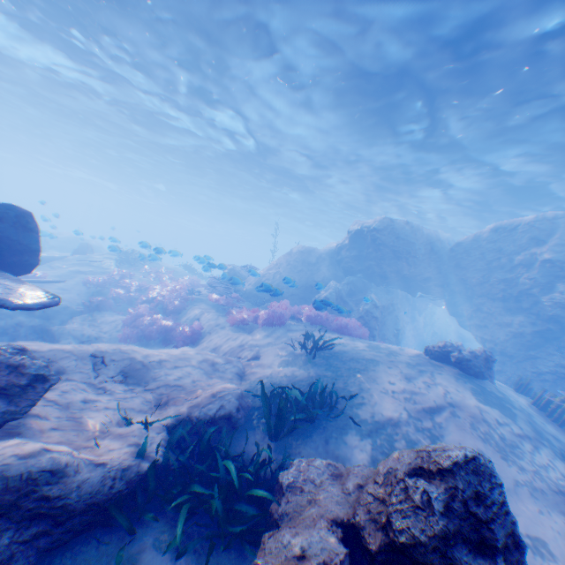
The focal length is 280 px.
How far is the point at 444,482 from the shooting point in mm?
2533

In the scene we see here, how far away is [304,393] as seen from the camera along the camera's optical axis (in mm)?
6332

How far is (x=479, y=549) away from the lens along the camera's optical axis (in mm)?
2262

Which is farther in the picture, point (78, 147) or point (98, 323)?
point (78, 147)

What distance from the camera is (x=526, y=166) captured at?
15.0 meters

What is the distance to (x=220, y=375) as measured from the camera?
7.60 metres

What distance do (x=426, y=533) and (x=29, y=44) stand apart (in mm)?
25109

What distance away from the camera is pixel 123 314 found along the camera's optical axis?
1559 centimetres

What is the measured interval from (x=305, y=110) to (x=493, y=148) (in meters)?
9.78

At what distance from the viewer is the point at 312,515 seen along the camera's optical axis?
3076 millimetres

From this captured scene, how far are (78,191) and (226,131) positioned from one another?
63467mm

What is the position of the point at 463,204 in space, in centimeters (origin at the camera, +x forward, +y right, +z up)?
(2133, 1363, 590)

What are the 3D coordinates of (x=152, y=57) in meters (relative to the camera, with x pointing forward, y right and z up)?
(14.05, -6.48, 11.18)

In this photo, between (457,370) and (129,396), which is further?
(457,370)

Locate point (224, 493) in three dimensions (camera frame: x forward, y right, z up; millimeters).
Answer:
(3789, -776, -2836)

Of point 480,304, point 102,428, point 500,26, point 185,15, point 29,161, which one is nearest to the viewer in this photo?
point 102,428

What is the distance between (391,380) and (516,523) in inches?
213

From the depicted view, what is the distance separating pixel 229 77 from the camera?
14.0 meters

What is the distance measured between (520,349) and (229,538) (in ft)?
50.1

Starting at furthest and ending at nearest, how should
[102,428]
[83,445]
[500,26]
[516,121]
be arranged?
[516,121], [500,26], [102,428], [83,445]

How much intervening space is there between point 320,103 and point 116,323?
1496cm

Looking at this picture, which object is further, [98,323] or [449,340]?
[449,340]

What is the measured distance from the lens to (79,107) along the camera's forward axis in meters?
21.7
